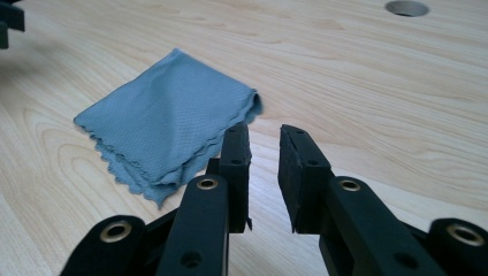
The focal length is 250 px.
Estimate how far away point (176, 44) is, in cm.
29.3
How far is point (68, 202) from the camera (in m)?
0.164
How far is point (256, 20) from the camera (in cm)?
31.7
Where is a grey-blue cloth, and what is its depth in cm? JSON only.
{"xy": [157, 124], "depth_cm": 20.2}
